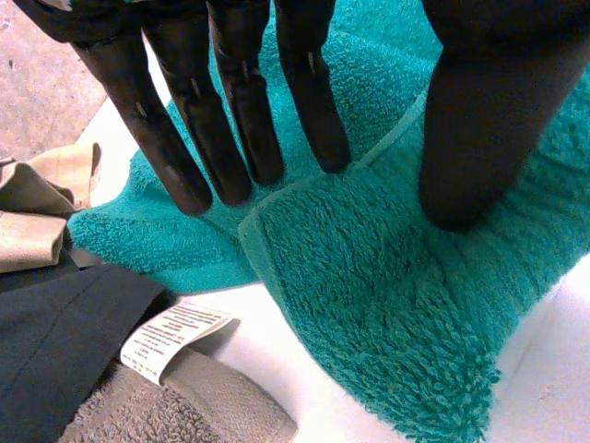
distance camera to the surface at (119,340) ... 170 millimetres
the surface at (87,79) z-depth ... 468 millimetres
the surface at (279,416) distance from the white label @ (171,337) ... 58 millimetres
